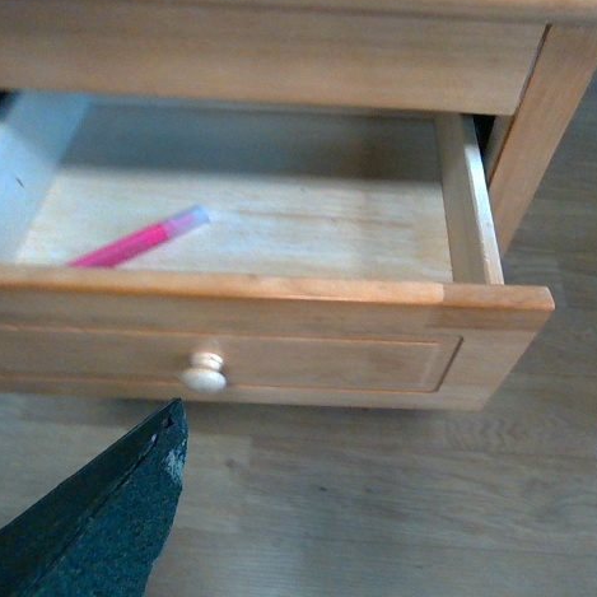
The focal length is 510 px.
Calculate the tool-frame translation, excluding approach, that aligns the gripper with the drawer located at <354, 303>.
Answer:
It's 0.2 centimetres left and 5.5 centimetres down.
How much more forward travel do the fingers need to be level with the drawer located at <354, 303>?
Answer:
13.4 centimetres or so.
